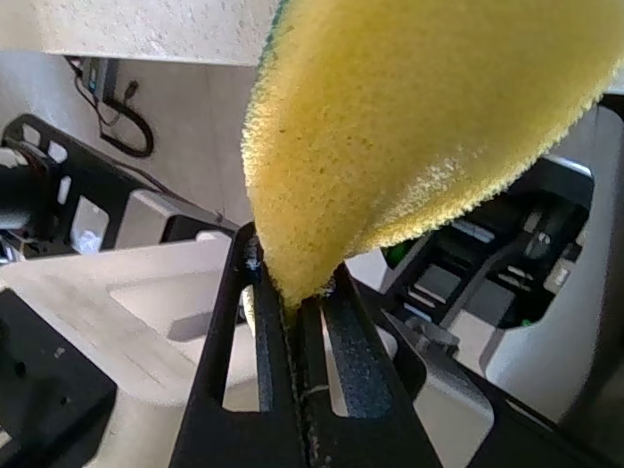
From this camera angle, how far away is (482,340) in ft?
3.850

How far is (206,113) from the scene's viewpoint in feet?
5.387

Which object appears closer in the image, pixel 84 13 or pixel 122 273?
pixel 122 273

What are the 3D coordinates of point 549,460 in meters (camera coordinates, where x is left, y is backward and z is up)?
(-0.151, -0.385, -0.146)

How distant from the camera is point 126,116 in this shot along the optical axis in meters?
1.821

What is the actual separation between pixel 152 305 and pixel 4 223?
0.982 ft

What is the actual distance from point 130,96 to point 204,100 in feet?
1.067

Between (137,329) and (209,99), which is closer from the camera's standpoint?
(137,329)

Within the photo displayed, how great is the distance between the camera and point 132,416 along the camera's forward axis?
245mm

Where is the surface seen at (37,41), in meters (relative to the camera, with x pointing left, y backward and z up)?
(0.253, -0.505, 0.179)

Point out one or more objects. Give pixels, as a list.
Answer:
- sponge [421,93]

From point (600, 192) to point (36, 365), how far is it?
864 mm

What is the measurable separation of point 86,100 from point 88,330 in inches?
72.17

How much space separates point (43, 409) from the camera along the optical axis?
0.804ft

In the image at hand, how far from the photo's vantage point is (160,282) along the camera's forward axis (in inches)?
14.71

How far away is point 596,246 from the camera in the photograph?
0.943 meters

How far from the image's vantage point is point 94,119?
1930 millimetres

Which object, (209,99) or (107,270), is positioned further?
(209,99)
